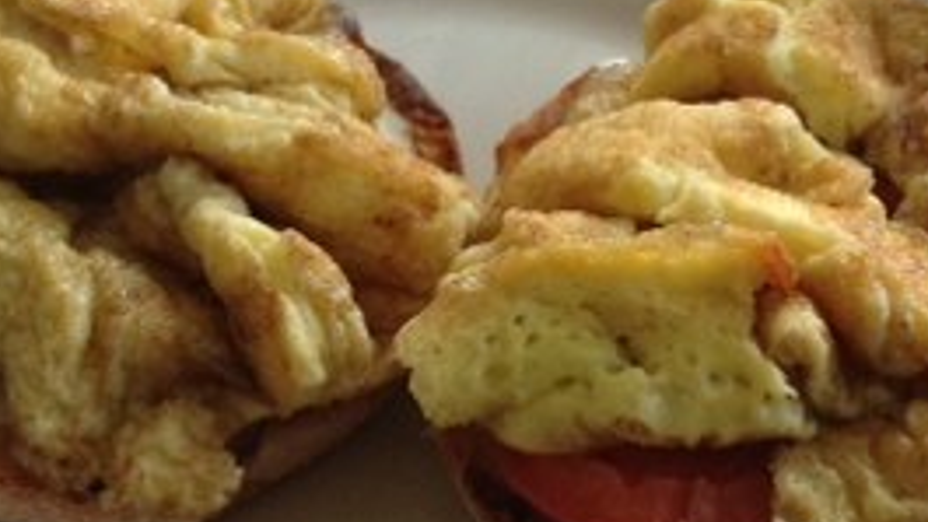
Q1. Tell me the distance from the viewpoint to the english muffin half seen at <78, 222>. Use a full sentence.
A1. Looking through the camera, the english muffin half seen at <78, 222> is about 39.2 centimetres away.

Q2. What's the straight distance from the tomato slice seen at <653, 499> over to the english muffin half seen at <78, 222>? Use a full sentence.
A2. A string stretched from the tomato slice seen at <653, 499> to the english muffin half seen at <78, 222> would measure 7.9 centimetres.

